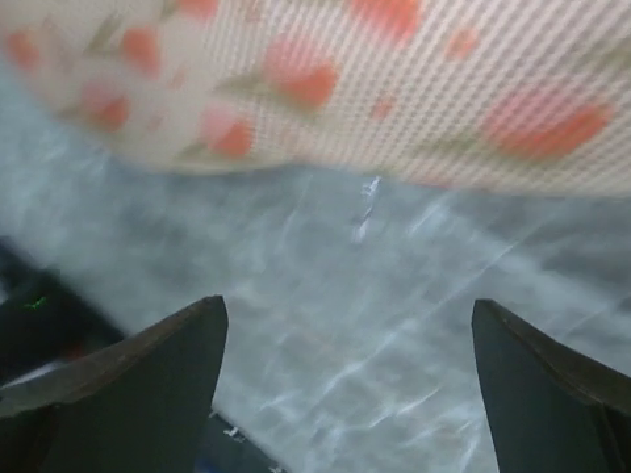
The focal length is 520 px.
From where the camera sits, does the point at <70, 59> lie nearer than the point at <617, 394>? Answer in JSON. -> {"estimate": false}
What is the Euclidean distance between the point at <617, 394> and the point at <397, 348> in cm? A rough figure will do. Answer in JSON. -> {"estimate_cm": 15}
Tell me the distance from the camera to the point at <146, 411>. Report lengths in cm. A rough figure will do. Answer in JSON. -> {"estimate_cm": 10}
